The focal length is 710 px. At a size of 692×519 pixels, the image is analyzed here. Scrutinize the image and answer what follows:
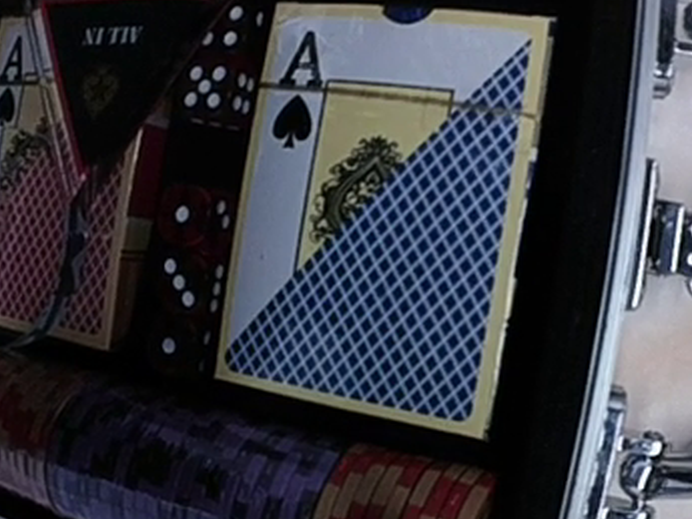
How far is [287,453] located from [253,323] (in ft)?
0.102

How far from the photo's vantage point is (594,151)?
0.129 meters

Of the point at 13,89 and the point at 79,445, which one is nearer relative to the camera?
the point at 79,445

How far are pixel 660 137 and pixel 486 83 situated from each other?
0.046 m

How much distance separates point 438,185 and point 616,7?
52mm

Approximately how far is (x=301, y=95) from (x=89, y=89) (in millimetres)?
59

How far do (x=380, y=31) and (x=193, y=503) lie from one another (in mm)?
109

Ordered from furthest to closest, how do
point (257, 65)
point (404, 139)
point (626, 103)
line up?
point (257, 65)
point (404, 139)
point (626, 103)

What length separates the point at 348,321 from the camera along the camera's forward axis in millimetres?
152

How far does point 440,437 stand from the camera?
14.5 cm

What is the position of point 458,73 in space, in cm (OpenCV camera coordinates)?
(2.3, -4.0, 14.6)

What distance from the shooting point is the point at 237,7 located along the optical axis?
0.559ft

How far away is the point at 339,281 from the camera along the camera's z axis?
0.152 meters

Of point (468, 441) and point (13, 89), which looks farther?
point (13, 89)

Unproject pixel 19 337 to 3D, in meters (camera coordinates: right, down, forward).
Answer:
(-0.089, 0.019, 0.178)

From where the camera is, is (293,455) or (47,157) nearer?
(293,455)

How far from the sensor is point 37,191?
0.581 ft

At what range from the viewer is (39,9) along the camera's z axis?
0.588 ft

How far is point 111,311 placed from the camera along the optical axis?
0.572 feet

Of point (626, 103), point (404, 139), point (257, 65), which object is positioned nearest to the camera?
point (626, 103)

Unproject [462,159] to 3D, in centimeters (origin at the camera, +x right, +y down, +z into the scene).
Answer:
(2.4, -2.1, 14.4)

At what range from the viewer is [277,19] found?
161 millimetres
